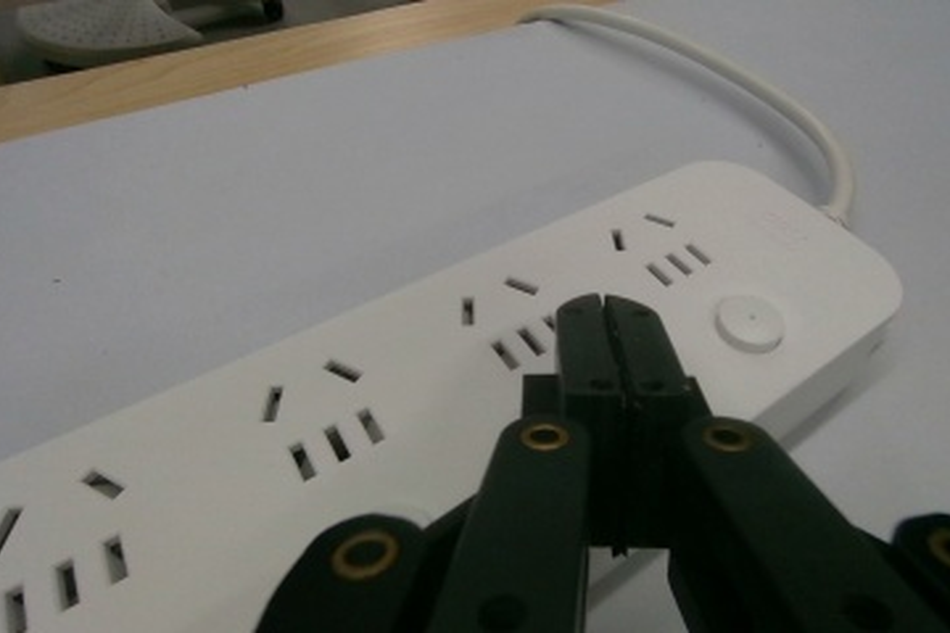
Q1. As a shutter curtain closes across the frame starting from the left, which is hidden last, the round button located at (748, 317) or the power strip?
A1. the round button

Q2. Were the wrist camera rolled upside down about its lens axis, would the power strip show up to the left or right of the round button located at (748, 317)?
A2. right

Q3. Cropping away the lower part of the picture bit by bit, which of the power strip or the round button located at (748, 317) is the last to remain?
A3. the round button

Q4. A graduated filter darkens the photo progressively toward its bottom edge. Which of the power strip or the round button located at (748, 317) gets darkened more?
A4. the power strip

